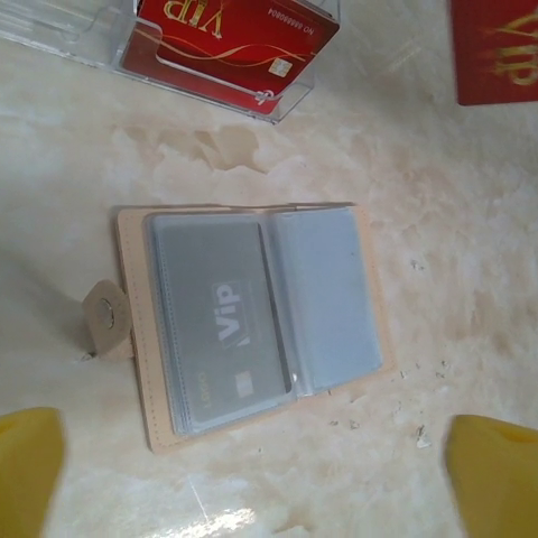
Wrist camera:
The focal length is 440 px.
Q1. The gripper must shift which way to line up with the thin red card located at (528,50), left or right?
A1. Right.

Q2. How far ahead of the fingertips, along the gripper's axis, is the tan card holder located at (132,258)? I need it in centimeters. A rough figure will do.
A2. 10 centimeters.

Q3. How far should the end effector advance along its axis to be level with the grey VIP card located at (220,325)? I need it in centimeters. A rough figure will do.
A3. 10 centimeters.

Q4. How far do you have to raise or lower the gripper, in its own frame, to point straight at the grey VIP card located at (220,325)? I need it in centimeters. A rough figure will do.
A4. 4 centimeters down.

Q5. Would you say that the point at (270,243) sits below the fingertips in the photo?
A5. No.

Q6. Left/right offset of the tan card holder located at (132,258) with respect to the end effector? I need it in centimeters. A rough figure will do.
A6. 5 centimeters left.

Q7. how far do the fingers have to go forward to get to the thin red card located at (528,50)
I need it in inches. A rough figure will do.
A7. 3 inches.

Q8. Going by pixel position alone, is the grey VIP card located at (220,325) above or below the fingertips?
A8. Above.

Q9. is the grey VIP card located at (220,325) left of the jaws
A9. Yes.

